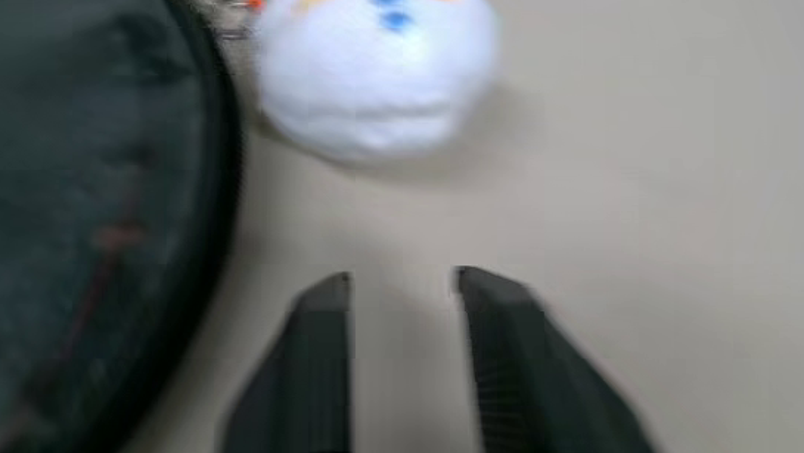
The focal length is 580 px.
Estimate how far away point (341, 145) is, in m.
0.154
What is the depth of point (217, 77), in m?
0.155
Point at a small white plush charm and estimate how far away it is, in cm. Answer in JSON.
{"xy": [376, 45], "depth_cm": 14.1}
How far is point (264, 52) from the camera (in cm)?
15.7
